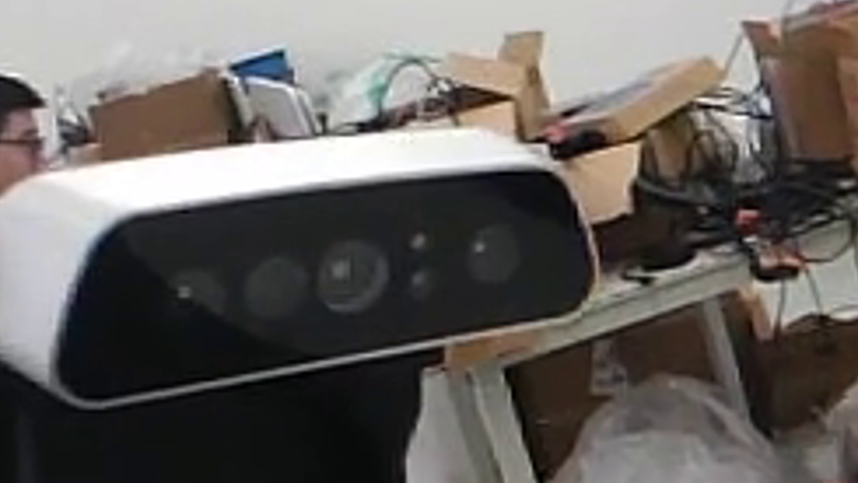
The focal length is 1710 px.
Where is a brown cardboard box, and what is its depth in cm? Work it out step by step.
Location: (180, 117)
Endpoints: (92, 127), (227, 107)
Apparent size = √((227 - 92)² + (127 - 107)²) = 136 px
Physical size ≈ 27.4 cm
Depth = focal length × physical size / apparent size = 1710 × 27.4 / 136 = 344.5 cm
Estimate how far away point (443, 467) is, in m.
2.771
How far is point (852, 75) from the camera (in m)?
2.566
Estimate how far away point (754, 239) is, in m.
2.463
